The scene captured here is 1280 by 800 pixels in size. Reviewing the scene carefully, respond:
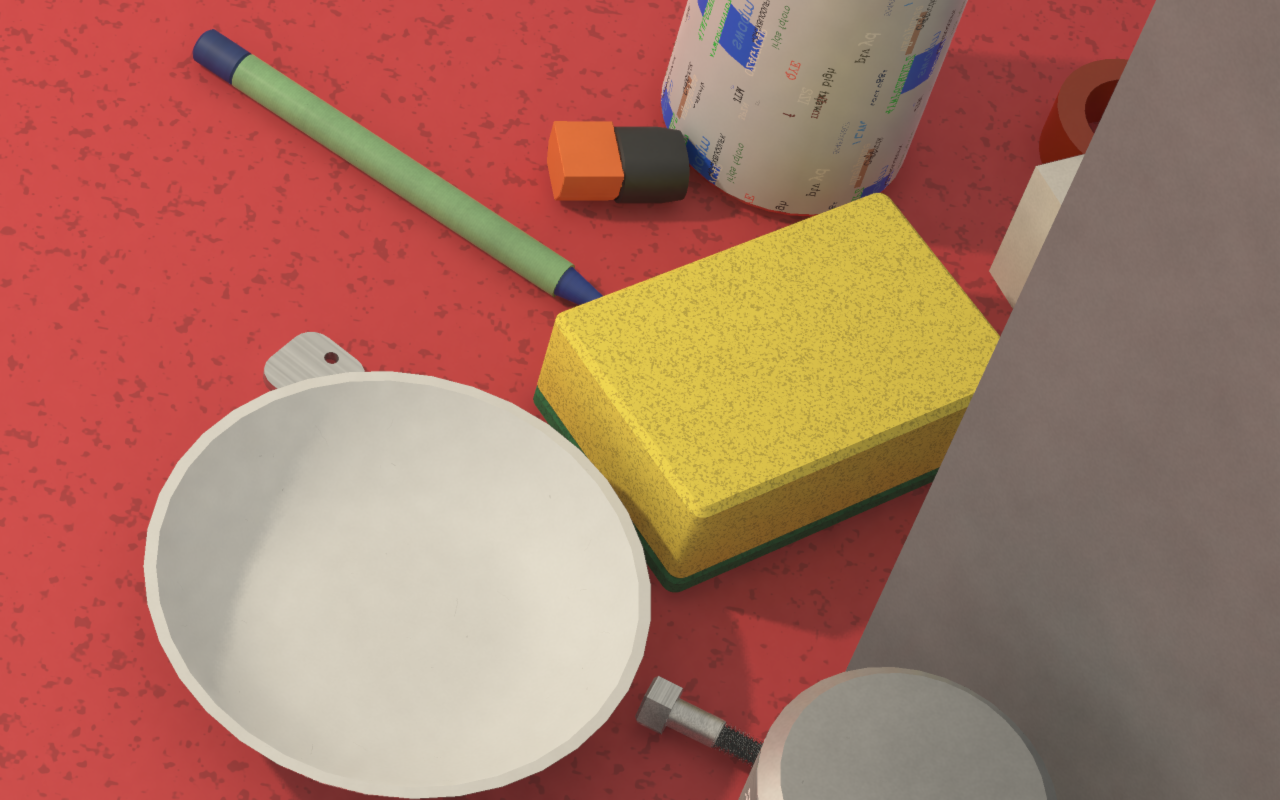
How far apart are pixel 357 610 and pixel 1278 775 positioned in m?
0.255

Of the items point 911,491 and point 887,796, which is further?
point 911,491

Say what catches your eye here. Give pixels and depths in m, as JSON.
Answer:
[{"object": "bolt", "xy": [692, 721], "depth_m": 0.817}, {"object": "bowl", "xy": [397, 584], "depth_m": 0.830}]

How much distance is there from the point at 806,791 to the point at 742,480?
0.164 meters

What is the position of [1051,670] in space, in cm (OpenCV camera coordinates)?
(9.1, 6.0, 72.2)

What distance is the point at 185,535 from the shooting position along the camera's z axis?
0.809 m

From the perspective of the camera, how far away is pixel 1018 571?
71.7 cm

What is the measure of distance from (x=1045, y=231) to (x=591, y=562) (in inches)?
6.75

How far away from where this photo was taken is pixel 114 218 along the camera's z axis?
0.889 metres

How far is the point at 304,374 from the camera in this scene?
2.839 feet

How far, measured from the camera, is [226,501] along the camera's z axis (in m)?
0.823

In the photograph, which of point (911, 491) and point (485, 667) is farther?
point (911, 491)

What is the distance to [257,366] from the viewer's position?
86.8 cm

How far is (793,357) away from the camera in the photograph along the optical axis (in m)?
0.857

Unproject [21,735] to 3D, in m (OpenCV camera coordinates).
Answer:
(-0.150, 0.081, 0.788)

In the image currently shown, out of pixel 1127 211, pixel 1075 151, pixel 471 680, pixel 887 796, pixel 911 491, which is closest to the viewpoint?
pixel 1127 211

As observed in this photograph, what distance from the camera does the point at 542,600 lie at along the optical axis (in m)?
0.833

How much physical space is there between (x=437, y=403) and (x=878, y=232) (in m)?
0.135
